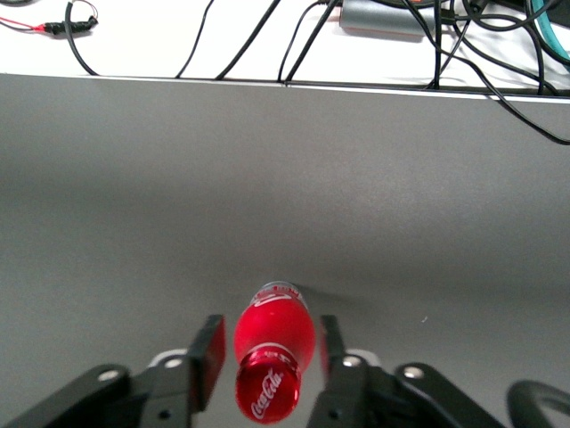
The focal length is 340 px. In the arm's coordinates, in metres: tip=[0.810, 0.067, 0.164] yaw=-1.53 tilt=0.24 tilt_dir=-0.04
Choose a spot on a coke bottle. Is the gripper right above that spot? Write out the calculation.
Coke bottle: pixel (273, 337)
Spot straight below the gripper: (271, 317)
Offset right in the image: about 0.002 m
Offset up in the image: about -0.007 m
Image right, in the arm's axes = (cos(yaw), sin(yaw)) = (cos(-1.53), sin(-1.53)) = (0.041, -0.999)
Image up, in the arm's axes = (-sin(yaw), cos(yaw)) = (0.999, 0.041)
Move = offset right * image right + offset up * image up = 0.002 * (0.041, -0.999) + (-0.007) * (0.999, 0.041) = (-0.007, -0.002) m
New position = tip + move = (0.810, 0.067) + (-0.007, -0.002) = (0.803, 0.065) m
Distance to move = sqrt((-0.007)^2 + (-0.002)^2) = 0.007 m
Lined up (within 0.02 m)? 0.007 < 0.02, so yes
